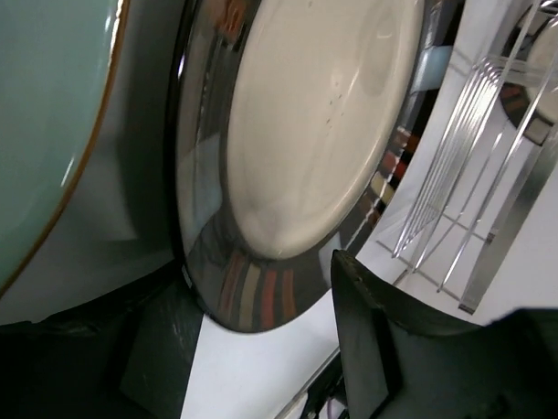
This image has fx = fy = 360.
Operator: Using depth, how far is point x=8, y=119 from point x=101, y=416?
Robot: 58 mm
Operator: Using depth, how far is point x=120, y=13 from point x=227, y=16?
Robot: 30 mm
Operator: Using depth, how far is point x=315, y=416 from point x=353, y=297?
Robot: 454 mm
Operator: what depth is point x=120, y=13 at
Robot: 65 mm
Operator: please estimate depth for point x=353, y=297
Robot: 100 mm
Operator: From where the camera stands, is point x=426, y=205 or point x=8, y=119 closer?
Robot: Point x=8, y=119
